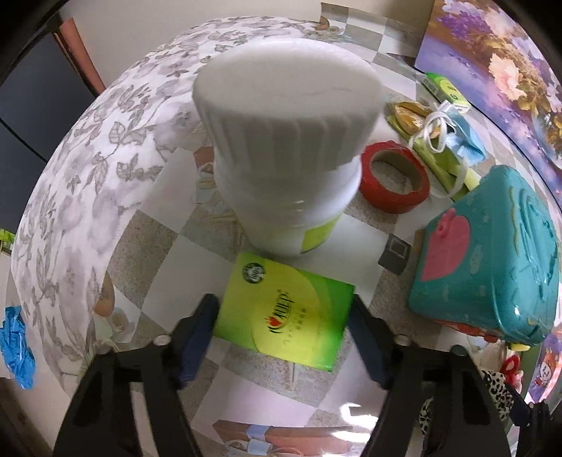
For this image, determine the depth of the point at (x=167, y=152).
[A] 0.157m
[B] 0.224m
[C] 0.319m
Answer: A
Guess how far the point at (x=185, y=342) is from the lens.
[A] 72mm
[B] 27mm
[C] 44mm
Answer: A
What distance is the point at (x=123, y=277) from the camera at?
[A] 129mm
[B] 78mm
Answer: A
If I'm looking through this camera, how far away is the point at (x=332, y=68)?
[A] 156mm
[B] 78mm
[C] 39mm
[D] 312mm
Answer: C
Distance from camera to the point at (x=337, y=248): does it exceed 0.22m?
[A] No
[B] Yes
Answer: A
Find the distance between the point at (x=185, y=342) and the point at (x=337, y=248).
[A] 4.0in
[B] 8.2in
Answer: A
